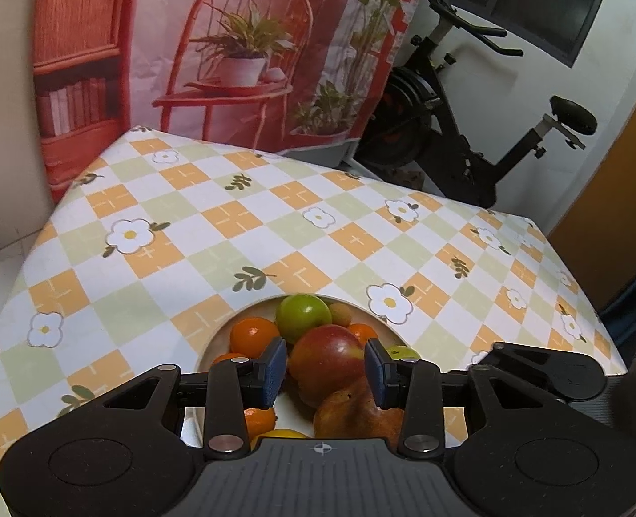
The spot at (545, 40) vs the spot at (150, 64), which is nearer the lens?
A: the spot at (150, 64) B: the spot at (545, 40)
A
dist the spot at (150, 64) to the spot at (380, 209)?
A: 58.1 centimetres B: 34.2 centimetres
A
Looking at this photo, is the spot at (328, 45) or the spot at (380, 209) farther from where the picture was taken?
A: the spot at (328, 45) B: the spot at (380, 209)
A
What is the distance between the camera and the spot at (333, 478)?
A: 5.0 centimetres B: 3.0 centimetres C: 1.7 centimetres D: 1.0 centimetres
A
